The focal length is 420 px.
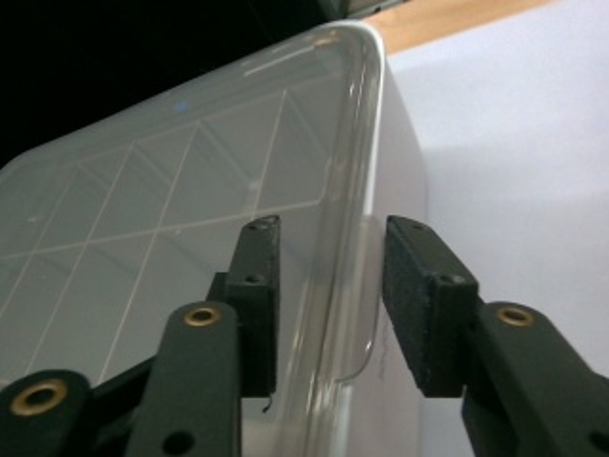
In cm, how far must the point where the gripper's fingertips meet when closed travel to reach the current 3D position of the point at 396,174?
4.5

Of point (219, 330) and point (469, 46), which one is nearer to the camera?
point (219, 330)

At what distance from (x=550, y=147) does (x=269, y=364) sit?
0.170 meters

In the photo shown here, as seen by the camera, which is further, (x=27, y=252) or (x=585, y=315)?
(x=27, y=252)

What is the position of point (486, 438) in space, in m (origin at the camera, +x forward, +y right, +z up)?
(0.065, 0.029, -0.033)

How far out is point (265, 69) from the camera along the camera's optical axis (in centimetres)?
19.0

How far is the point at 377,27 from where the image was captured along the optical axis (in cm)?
33.2

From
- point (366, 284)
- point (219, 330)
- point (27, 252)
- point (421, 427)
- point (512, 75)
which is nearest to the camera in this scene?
point (219, 330)

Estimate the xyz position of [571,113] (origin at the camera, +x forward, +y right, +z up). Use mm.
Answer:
(188, 121, 52)

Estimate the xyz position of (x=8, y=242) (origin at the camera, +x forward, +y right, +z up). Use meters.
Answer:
(0.275, -0.200, -0.010)

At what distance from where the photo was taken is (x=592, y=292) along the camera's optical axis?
148mm

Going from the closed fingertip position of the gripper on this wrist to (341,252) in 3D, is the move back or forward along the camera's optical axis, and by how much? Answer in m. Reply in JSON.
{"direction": "back", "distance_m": 0.018}

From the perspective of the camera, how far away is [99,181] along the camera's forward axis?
257 millimetres

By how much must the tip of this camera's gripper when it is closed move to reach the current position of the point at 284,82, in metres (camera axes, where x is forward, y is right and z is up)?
(0.075, -0.017, 0.073)

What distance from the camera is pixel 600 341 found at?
0.457 feet

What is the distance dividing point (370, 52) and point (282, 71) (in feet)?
0.143

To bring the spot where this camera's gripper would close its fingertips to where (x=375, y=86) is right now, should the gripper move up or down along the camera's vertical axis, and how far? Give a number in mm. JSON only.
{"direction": "up", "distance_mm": 54}

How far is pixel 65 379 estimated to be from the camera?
58 millimetres

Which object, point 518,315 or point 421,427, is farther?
point 421,427

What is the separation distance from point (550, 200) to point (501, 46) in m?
0.107

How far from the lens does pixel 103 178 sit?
0.837ft

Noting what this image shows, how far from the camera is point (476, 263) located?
174 millimetres

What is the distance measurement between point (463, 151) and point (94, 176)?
21.9 cm

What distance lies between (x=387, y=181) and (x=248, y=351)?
0.223ft

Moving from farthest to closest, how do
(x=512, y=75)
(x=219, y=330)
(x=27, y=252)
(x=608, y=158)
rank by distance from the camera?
(x=27, y=252) > (x=512, y=75) > (x=608, y=158) > (x=219, y=330)

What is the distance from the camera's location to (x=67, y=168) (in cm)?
27.4
